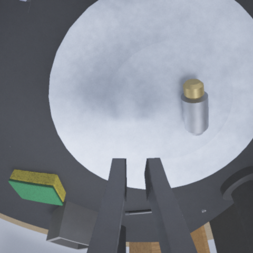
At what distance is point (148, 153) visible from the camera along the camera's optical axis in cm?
19.1

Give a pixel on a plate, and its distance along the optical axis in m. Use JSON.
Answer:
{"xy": [144, 78], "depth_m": 0.137}

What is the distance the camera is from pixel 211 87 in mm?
141

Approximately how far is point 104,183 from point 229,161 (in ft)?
0.62

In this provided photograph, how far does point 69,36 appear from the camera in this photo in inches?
4.01

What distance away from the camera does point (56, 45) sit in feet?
0.39

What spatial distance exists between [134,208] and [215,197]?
0.18 m

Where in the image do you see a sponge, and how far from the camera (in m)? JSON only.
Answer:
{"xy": [38, 187], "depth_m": 0.199}

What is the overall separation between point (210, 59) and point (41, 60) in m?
0.16

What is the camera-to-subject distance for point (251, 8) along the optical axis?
0.300 ft

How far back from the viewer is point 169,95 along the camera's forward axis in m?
0.15

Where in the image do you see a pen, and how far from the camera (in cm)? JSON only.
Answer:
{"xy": [138, 211], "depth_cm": 28.8}

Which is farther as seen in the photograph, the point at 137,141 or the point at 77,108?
the point at 137,141

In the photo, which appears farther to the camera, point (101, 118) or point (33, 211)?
point (33, 211)

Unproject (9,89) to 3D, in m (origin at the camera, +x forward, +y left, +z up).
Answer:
(0.140, 0.129, 0.041)

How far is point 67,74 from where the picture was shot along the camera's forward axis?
122 mm

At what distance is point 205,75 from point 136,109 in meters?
0.08

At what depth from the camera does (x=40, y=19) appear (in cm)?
10.3

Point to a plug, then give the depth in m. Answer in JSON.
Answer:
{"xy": [195, 107], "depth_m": 0.126}

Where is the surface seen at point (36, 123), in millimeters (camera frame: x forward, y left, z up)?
(167, 106, 3)
